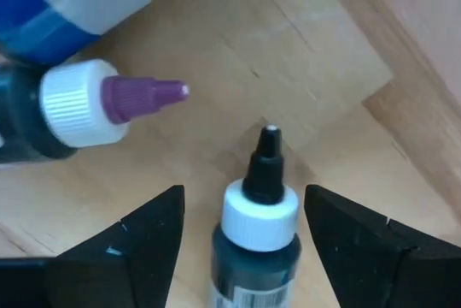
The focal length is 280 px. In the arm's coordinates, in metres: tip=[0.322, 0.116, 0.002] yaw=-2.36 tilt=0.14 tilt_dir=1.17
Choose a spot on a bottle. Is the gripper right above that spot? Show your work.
Bottle: at (257, 248)
Spot straight below the gripper: (251, 201)
Offset right in the picture ≈ 0.003 m
Offset up in the picture ≈ -0.007 m
Picture right, in the arm's axes = (cos(yaw), sin(yaw)) = (cos(-2.36), sin(-2.36)) = (-0.710, -0.704)
Picture up, in the arm's axes = (-sin(yaw), cos(yaw)) = (0.704, -0.710)
Move = offset right × picture right + offset up × picture up = 0.003 × (-0.710, -0.704) + (-0.007) × (0.704, -0.710) = (-0.007, 0.003) m
New position = tip + move = (0.322, 0.116) + (-0.007, 0.003) = (0.315, 0.119) m
Distance to move = √((-0.007)² + 0.003²) = 0.008 m
Lined up (within 0.02 m)? 0.008 < 0.02, so yes
